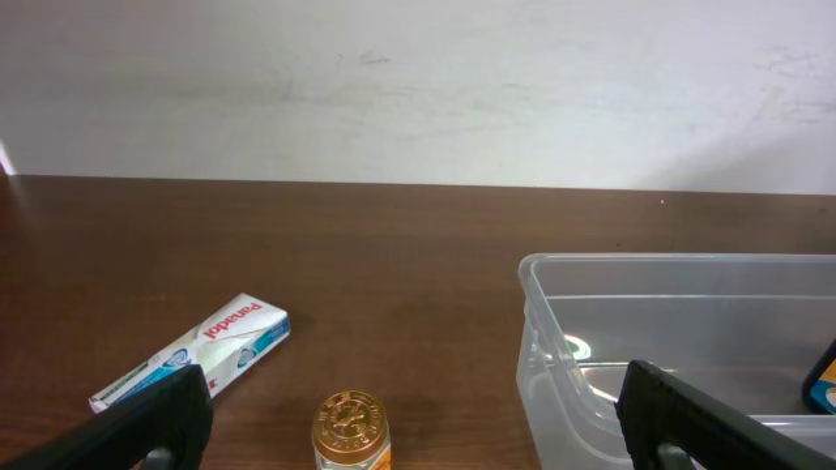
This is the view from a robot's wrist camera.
Question: Move the jaws to point at the small jar: how far each way? Give it in metres. Answer in a sentence.
Answer: For a straight-on approach to the small jar, shift the end effector 0.033m to the left and 0.117m down.

Question: my fingertips and the toothpaste box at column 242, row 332: how far apart? Give it in metres. Answer in a sentence.
Answer: The gap from the gripper tips to the toothpaste box is around 0.255m.

Question: Straight-line distance, gripper fingertips to the container at column 724, row 317? Give it in metres. Answer in a sentence.
Answer: Distance from the claw tips to the container at column 724, row 317 is estimated at 0.317m.

